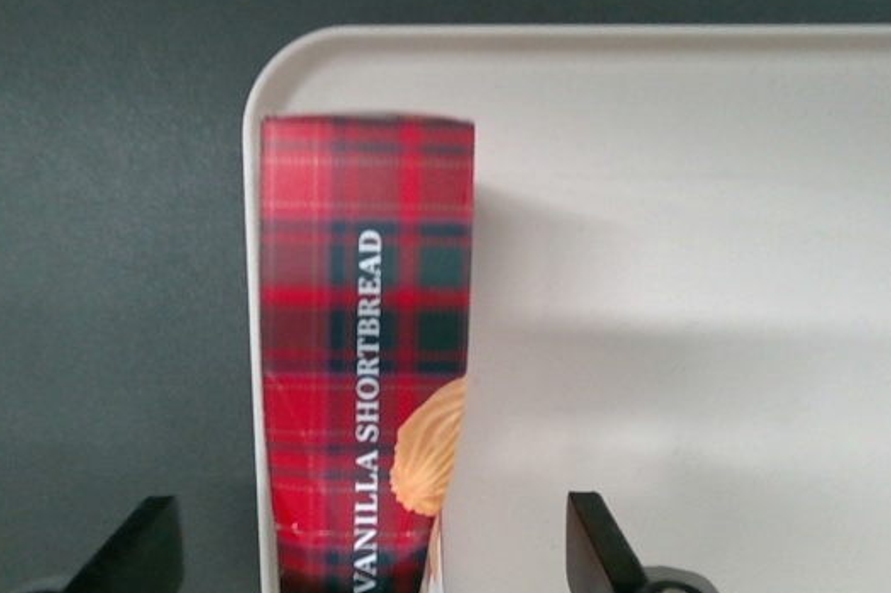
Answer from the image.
Is moving up or moving down in the wrist cam view what aims the gripper at the red cookie box at (361, 396)?

up

